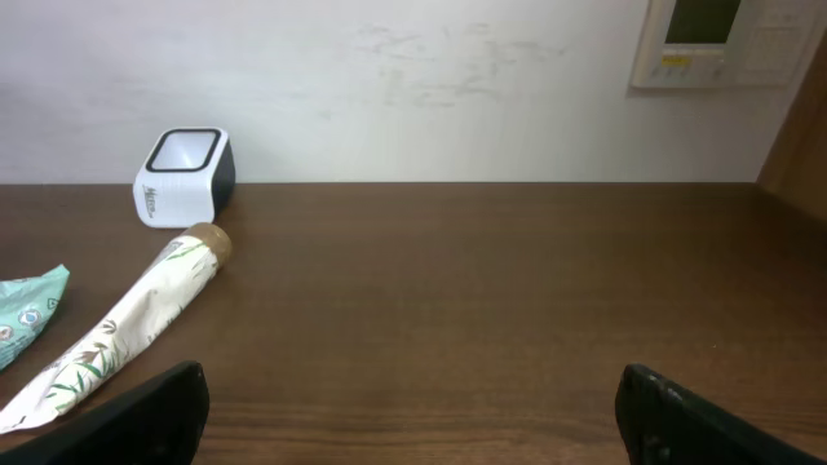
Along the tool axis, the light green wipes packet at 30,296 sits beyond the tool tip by 21 centimetres.
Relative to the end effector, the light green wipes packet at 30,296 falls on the left.
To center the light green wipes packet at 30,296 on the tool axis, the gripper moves 31 centimetres left and 12 centimetres down.
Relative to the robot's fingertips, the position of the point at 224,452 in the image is lower.
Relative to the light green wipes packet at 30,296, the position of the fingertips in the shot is lower.
